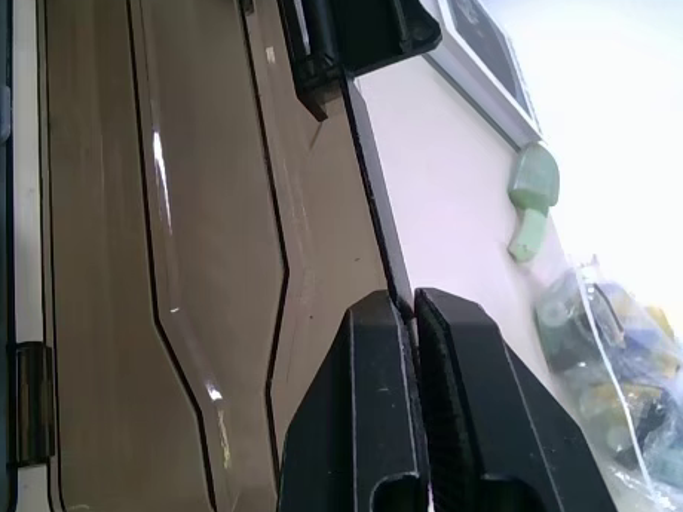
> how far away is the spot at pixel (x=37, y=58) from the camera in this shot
Roughly 0.166 m.
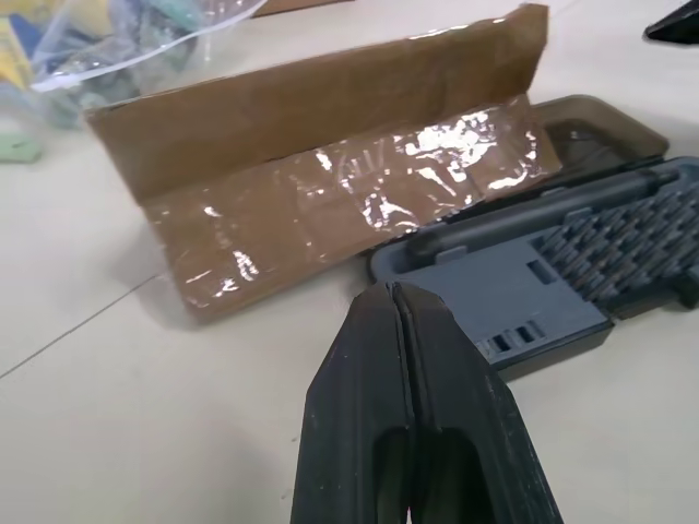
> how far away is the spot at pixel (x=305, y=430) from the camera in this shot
Roughly 0.061 m.
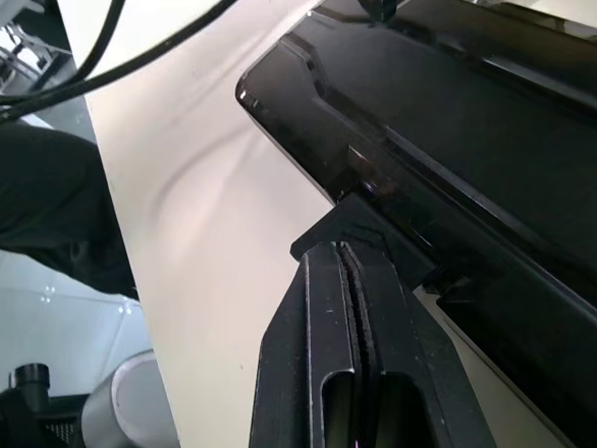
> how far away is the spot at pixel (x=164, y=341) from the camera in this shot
Roughly 0.155 m.
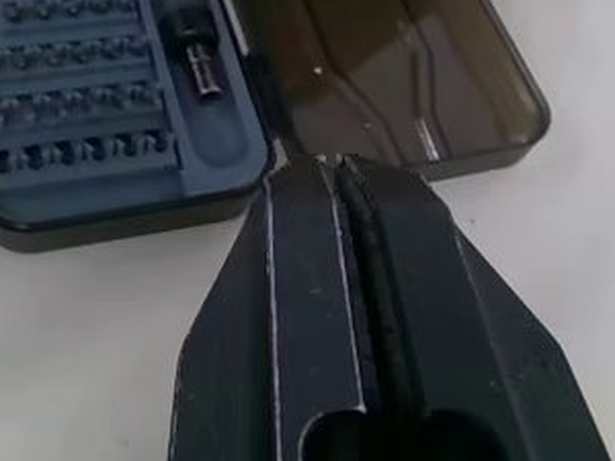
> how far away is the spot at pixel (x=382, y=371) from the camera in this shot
Roughly 0.066 m.
